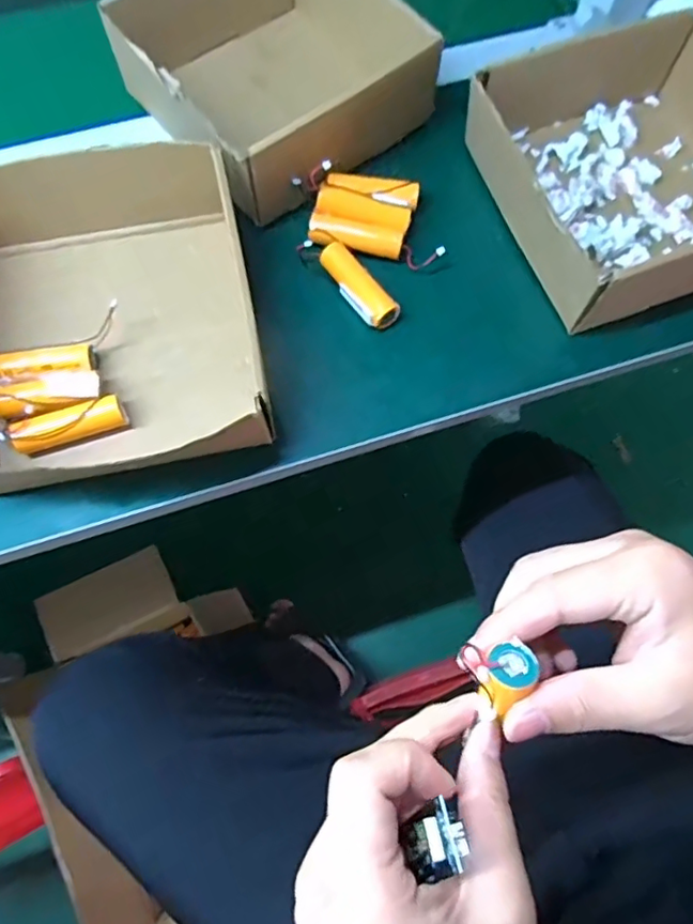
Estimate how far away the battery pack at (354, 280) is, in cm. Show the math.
Endpoints: (322, 249), (392, 325)
Physical span ~ 7.6 cm
Span in the image = sqrt((392 - 322)**2 + (325 - 249)**2) = 103 px
Focal length ~ 600 px
Distance = focal length * physical span / span in the image = 600 * 7.6 / 103 = 44.3 cm
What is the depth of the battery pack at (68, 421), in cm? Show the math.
Endpoints: (9, 443), (124, 409)
Physical span ~ 8.0 cm
Span in the image = sqrt((124 - 9)**2 + (443 - 409)**2) = 120 px
Distance = focal length * physical span / span in the image = 600 * 8.0 / 120 = 40.0 cm
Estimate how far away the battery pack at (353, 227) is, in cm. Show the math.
Endpoints: (313, 209), (406, 235)
Physical span ~ 7.3 cm
Span in the image = sqrt((406 - 313)**2 + (235 - 209)**2) = 97 px
Distance = focal length * physical span / span in the image = 600 * 7.3 / 97 = 45.2 cm
